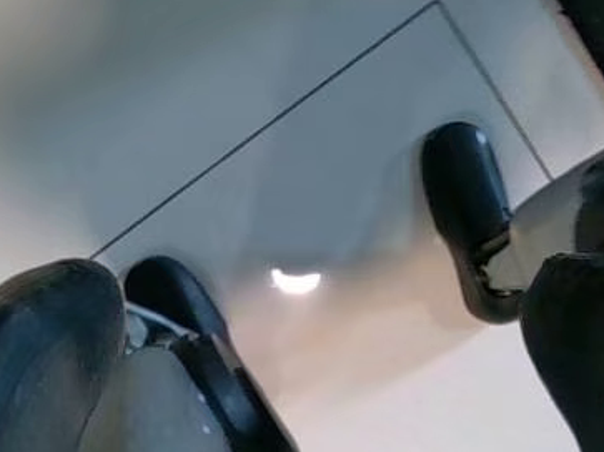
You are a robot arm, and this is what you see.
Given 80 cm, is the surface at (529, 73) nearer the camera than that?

Yes

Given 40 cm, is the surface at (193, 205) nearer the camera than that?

No

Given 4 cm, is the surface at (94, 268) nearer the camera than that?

No

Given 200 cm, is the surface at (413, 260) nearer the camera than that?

Yes

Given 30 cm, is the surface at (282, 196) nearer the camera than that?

No

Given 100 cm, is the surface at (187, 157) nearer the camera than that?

Yes

